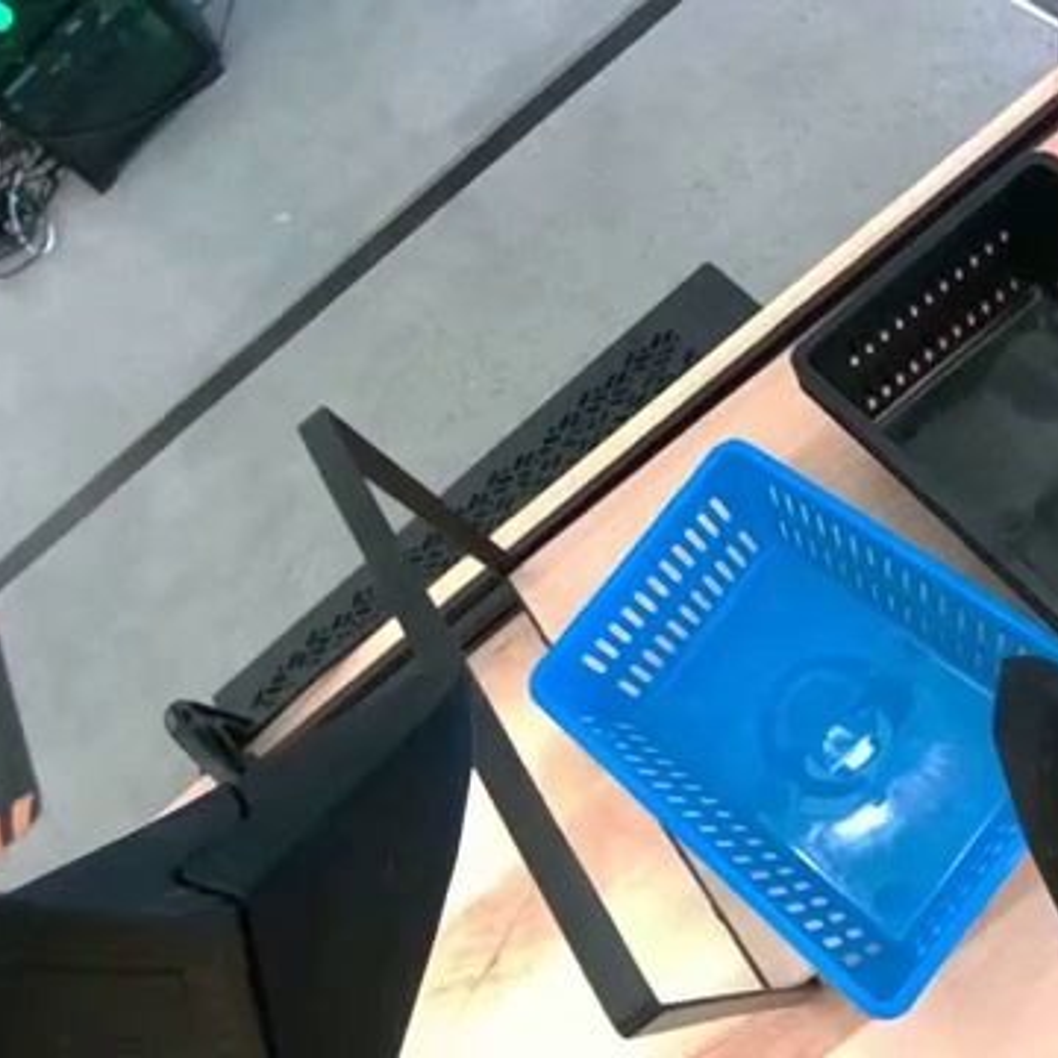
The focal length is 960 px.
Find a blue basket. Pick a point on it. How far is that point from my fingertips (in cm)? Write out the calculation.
Where the fingertips would meet: at (732, 704), depth: about 11.0 cm
Blue basket: at (827, 721), depth: about 34.4 cm
Forward = object depth - fingertip depth = 34.4 - 11.0 = 23.4 cm
Right of the fingertips: about 5.6 cm
Down from the fingertips: about 4.7 cm
Total distance = sqrt(forward^2 + right^2 + down^2) = sqrt(23.4^2 + 5.6^2 + 4.7^2) = 24.5 cm
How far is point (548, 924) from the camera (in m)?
0.39
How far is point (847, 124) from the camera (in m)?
1.59
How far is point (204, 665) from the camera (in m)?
1.66
